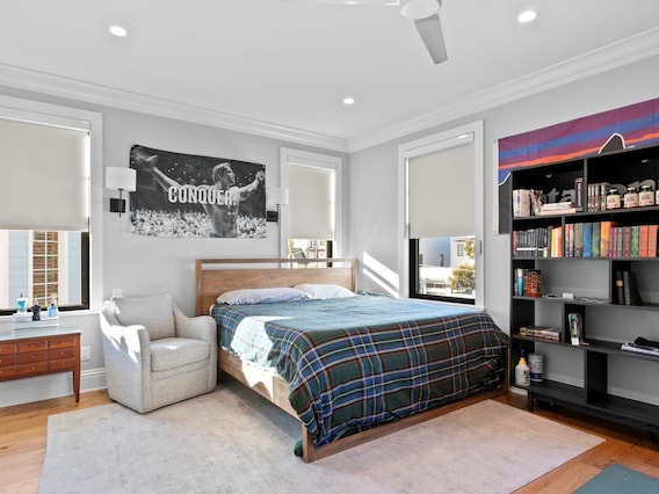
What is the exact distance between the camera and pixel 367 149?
537 cm

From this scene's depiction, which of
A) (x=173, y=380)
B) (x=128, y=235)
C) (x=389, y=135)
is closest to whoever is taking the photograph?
(x=173, y=380)

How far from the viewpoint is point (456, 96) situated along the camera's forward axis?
3.98 metres

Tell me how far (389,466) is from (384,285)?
110 inches

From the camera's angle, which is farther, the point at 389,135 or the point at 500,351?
the point at 389,135

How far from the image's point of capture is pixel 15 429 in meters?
2.99

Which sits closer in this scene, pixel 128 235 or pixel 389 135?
pixel 128 235

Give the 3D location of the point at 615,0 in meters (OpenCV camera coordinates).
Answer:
(1.65, -1.42, 2.45)

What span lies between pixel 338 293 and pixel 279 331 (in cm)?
187

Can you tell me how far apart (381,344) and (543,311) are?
5.31 ft

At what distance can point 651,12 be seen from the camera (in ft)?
8.44

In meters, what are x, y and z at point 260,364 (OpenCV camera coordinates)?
(-0.48, 0.83, 3.01)

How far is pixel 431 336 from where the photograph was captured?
122 inches

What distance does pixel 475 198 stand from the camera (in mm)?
4028

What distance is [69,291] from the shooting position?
151 inches

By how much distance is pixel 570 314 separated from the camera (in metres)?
3.13

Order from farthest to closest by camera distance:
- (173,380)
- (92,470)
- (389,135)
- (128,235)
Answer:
(389,135), (128,235), (173,380), (92,470)

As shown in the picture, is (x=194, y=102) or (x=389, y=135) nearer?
(x=194, y=102)

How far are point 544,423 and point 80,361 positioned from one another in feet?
12.0

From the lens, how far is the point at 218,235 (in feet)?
14.9

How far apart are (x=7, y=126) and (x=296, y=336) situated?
299 cm

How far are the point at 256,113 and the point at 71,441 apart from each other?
328cm

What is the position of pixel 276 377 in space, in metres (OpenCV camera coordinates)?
(-0.35, 0.86, 2.84)
